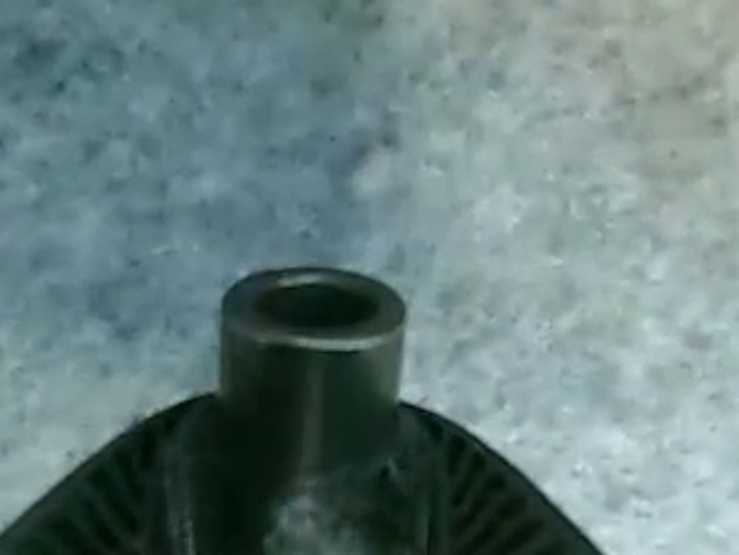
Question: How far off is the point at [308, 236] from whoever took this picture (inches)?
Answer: 5.5 inches, roughly.

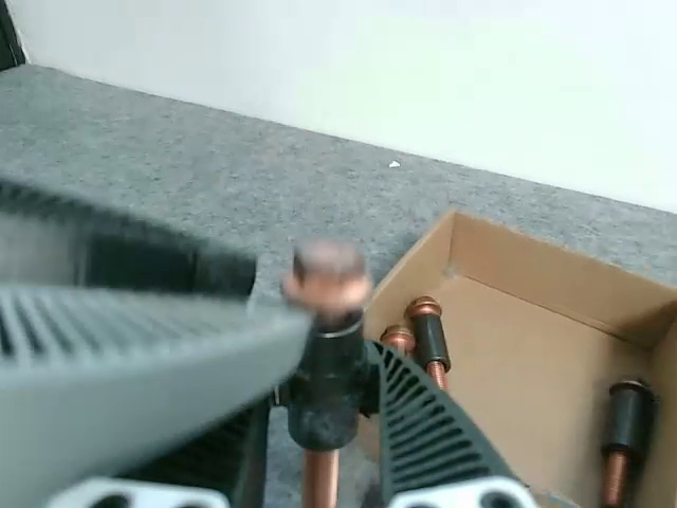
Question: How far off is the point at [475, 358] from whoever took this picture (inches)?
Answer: 11.4 inches, roughly.

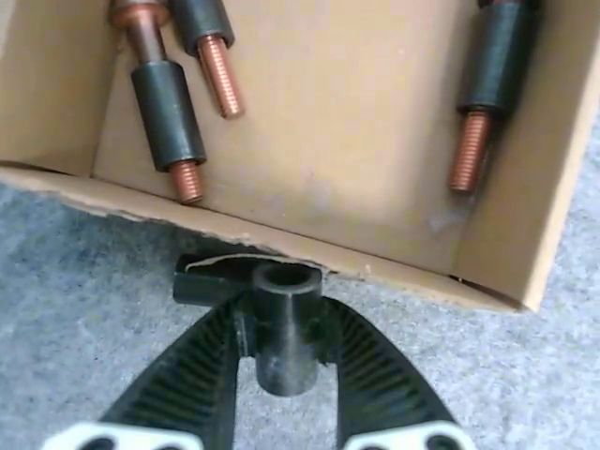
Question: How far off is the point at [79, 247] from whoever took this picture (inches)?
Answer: 6.4 inches, roughly.

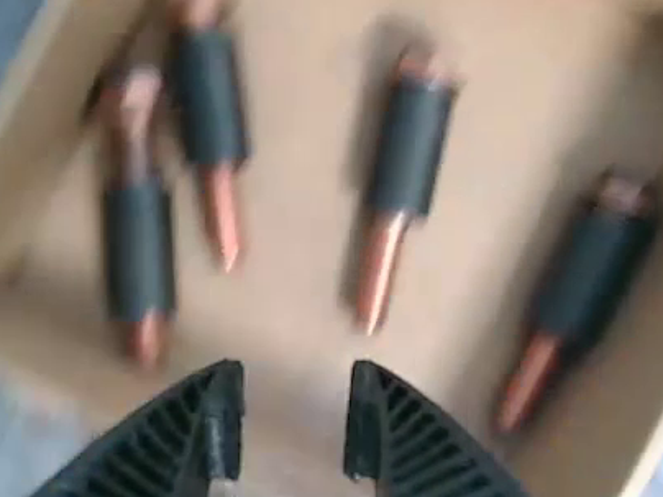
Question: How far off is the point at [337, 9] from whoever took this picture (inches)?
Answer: 7.9 inches, roughly.

